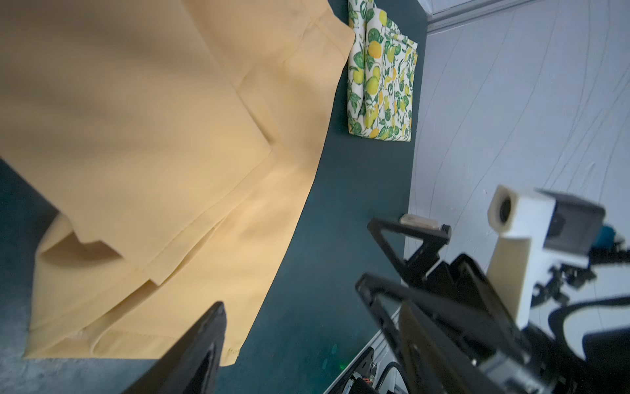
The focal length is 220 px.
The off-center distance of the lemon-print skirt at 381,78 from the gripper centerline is 0.112 meters to the right.
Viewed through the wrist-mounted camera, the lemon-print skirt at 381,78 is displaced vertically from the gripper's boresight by 0.080 meters up.
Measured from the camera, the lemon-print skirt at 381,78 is 0.338 meters away.
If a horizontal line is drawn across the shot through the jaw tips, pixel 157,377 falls below it.
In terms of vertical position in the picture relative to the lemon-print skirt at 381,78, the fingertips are further down.
